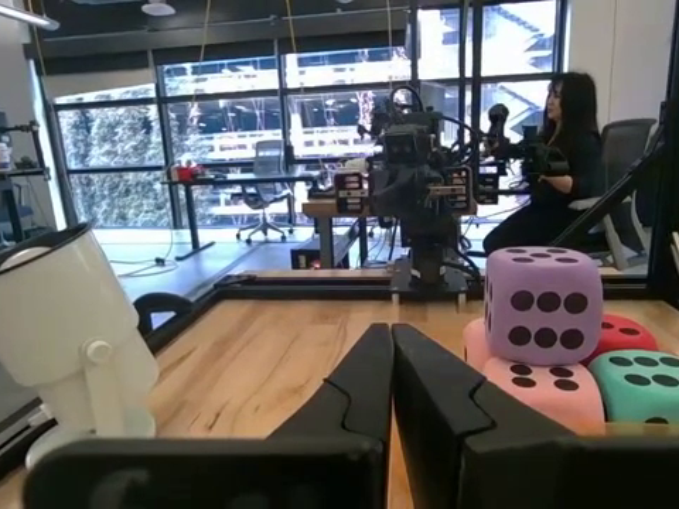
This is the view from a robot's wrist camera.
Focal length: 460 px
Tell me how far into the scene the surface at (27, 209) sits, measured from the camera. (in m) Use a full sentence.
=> The surface at (27, 209) sits 4.150 metres from the camera.
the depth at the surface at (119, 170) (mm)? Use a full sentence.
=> The range from the camera to the surface at (119, 170) is 4784 millimetres.
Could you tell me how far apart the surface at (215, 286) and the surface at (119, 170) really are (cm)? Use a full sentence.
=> A string stretched from the surface at (215, 286) to the surface at (119, 170) would measure 454.8 centimetres.
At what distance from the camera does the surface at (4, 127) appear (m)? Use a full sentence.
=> From where the picture was taken, the surface at (4, 127) is about 3.556 metres away.
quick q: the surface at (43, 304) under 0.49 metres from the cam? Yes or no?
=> yes
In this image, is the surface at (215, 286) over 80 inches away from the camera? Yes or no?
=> no
